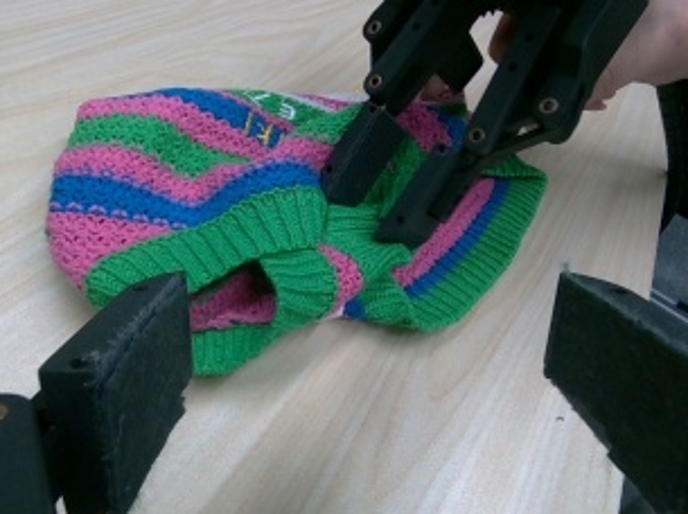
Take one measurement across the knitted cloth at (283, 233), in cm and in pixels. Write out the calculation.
True size ≈ 17.5 cm
Edge pixels: (48, 226), (517, 241)
Size in the image = √((517 − 48)² + (241 − 226)²) = 469 px
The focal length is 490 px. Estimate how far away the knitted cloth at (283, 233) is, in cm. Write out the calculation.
Depth = focal length × true size / size in the image = 490 × 17.5 / 469 = 18.3 cm
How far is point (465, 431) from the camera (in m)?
0.160
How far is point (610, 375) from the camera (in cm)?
7.9
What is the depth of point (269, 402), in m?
0.149
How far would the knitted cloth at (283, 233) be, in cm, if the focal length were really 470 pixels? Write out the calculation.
Depth = focal length × true size / size in the image = 470 × 17.5 / 469 = 17.5 cm
